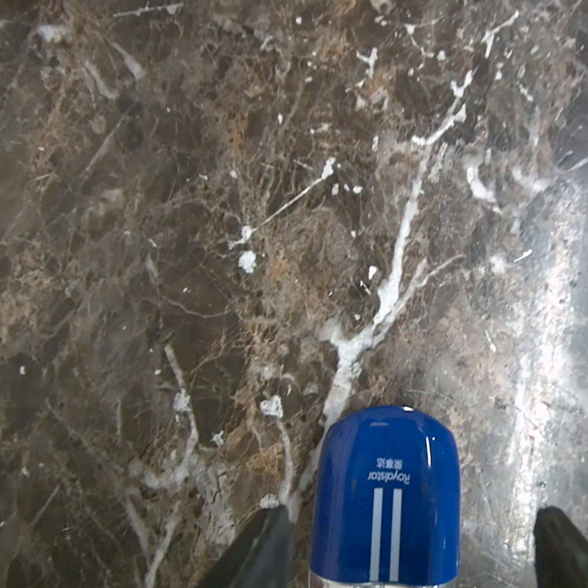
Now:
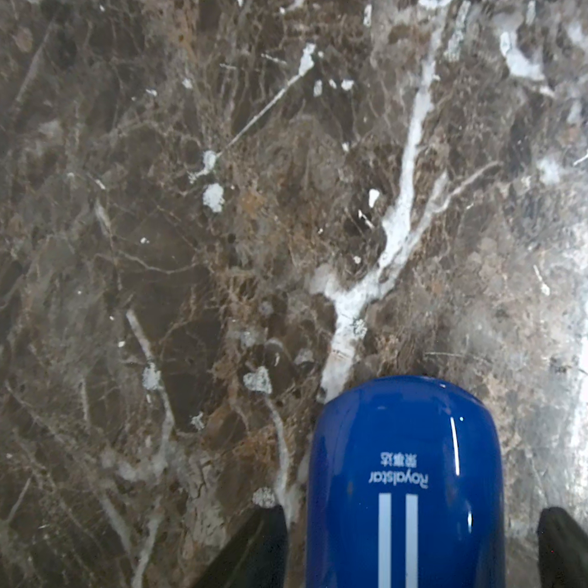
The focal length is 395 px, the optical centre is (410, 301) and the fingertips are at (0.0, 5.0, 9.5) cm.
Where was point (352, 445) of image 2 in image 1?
[355, 452]
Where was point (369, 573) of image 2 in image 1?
[364, 547]
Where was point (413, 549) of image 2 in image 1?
[397, 530]
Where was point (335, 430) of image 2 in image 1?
[341, 441]
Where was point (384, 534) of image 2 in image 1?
[376, 518]
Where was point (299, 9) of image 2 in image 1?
[325, 132]
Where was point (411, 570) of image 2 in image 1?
[395, 545]
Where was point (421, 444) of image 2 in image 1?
[406, 452]
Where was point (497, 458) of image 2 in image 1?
[457, 470]
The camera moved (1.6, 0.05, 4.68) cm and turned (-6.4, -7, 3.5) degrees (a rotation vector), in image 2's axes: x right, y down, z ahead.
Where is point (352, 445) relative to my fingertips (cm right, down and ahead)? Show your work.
Same point in image 1: (355, 452)
Lens distortion: small
With the camera's turn undone = (355, 452) rotated by (6.4, 7, -3.5) degrees = (412, 404)
Shift in x = 412 − 352 = 60 px
Pixels from centre = 412 − 410 = 2 px
Depth = (focal length × move right − pixels from centre × move ahead) / shift = (395 × 1.6 − 2 × 4.68) / 60 = (632 − 9.36) / 60 = 622.64 / 60 = 10.4 cm
Right of the camera ≈ -1.5 cm
Down from the camera ≈ 3.5 cm
Offset = (right, down, depth) − fingertips = (-1.5, 3.5, 10.4) − (0.0, 5.0, 9.5) = (-1.5, -1.5, 0.9) cm
Between the fingers? maybe
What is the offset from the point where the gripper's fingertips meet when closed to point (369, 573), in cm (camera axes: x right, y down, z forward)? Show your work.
Same point in image 1: (364, 547)
Lens distortion: small
With the camera's turn undone = (364, 547) rotated by (6.4, 7, -3.5) degrees = (427, 489)
Shift in y = 489 − 573 = -84 px
Pixels from centre = 489 − 301 = 188 px
Depth = (focal length × move down − pixels from centre × move ahead) / shift = (395 × 0.05 − 188 × 4.68) / (-84) = (19.75 − 879.84) / (-84) = -860.09 / (-84) = 10.2 cm
Right of the camera ≈ -1.0 cm
Down from the camera ≈ 6.6 cm
Offset = (right, down, depth) − fingertips = (-1.0, 6.6, 10.2) − (0.0, 5.0, 9.5) = (-1.0, 1.6, 0.7) cm
Between the fingers? maybe
